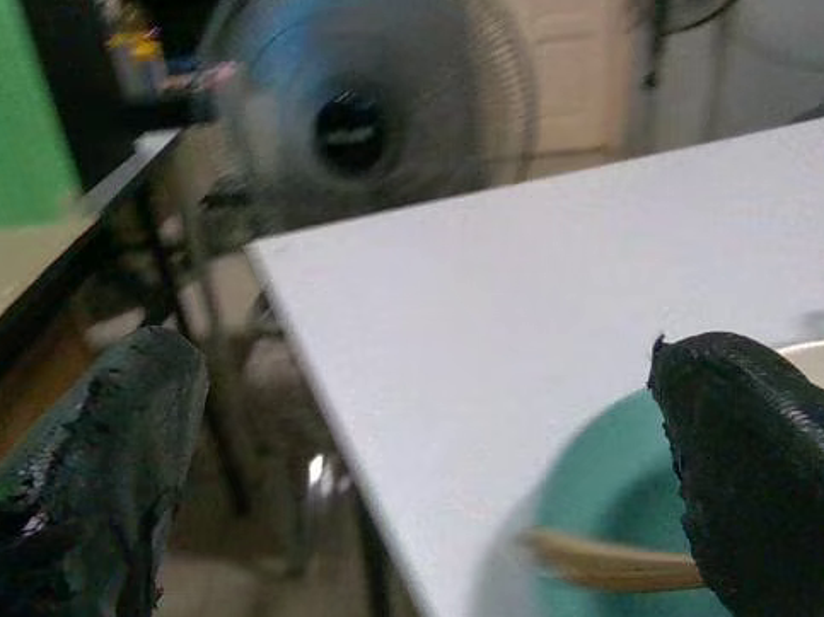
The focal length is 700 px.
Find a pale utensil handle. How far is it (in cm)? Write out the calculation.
Position in the image: (615, 559)
Edges: (606, 590), (614, 545)
Size in pixels = sqrt((614 - 606)**2 + (590 - 545)**2) = 46 px
Real size ~ 1.4 cm
Depth = focal length * real size / size in pixels = 700 * 1.4 / 46 = 21.3 cm
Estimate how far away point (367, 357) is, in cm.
40.7
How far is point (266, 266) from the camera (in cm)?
53.8
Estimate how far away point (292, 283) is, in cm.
50.7
